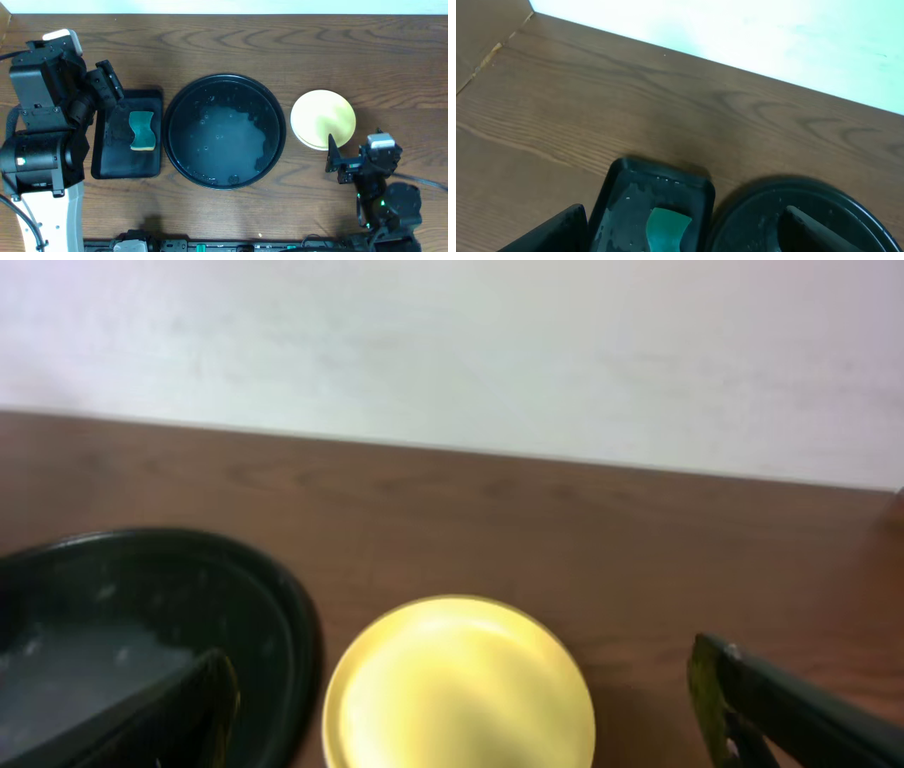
(1) What's the straight distance from the green sponge at (664, 238) over to the surface at (716, 145)?
Solution: 20.4 cm
(2) What's the straight distance from the surface at (722, 70) over to the surface at (682, 192)?
Solution: 31.5 cm
(3) What's the straight distance from the surface at (524, 251) over to the surface at (843, 203)?
Solution: 54.4 cm
(4) What's the straight distance from the surface at (892, 198) over to the surface at (511, 61)?
Solution: 86.8 cm
(5) In this picture, how far from the camera is the surface at (892, 198)?
Solution: 49.9 cm
